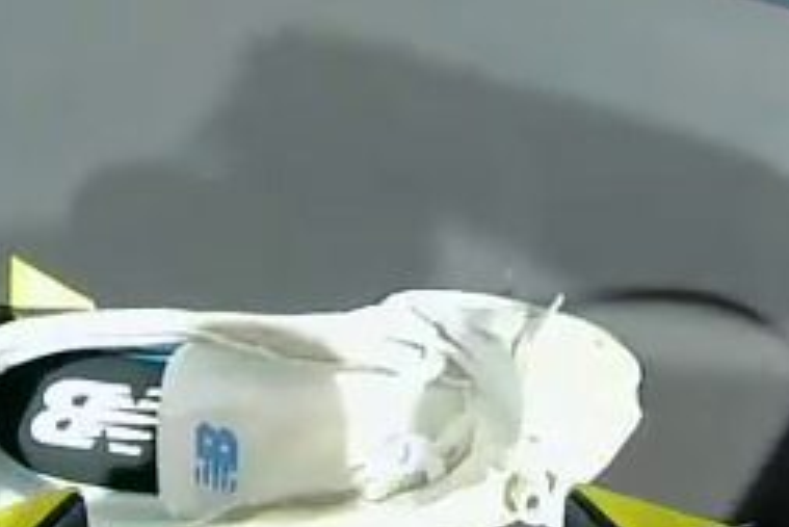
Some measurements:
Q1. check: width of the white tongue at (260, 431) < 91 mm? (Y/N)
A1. Y

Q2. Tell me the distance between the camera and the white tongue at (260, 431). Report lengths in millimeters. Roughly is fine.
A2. 201

